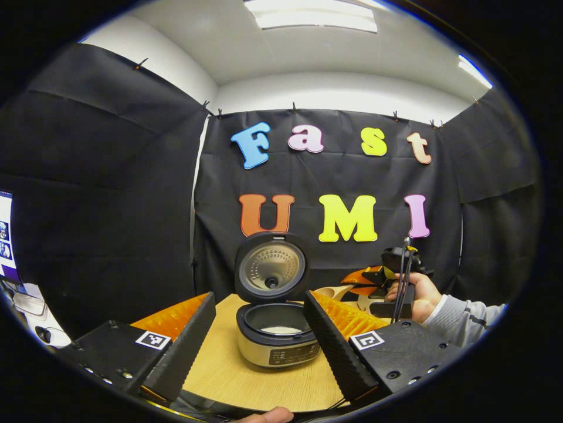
Who's closer to the camera, the spot at (184,83) or the spot at (181,147)?
Answer:
the spot at (181,147)
The spot at (212,288) closer than the spot at (280,278)? Answer yes or no.
Answer:
no
How far back from the lens is the spot at (324,160)?
Answer:
about 105cm
Tell me how far into the scene the spot at (368,159) sits, measured from the camera.
Answer:
about 102cm
What depth would a depth sensor at the camera report for the spot at (325,134)?
Answer:
about 108cm
